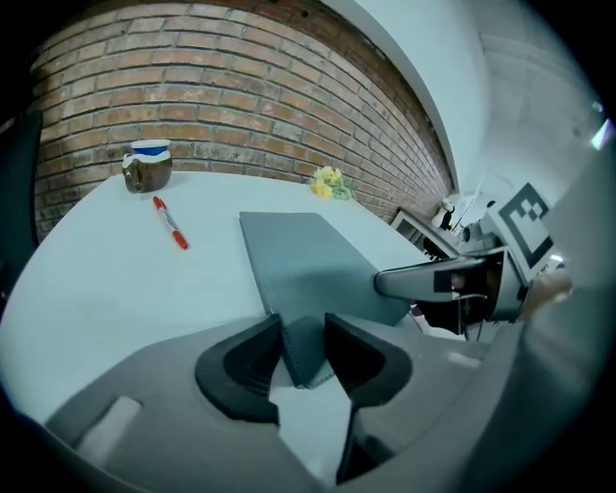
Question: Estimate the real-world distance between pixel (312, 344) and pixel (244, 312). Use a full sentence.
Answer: The straight-line distance between pixel (312, 344) and pixel (244, 312) is 60 millimetres.

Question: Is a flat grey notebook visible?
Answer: yes

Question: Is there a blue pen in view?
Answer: no

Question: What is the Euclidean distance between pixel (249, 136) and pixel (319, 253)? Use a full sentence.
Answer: The 3D distance between pixel (249, 136) and pixel (319, 253) comes to 488 millimetres.

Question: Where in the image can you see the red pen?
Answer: (169, 222)

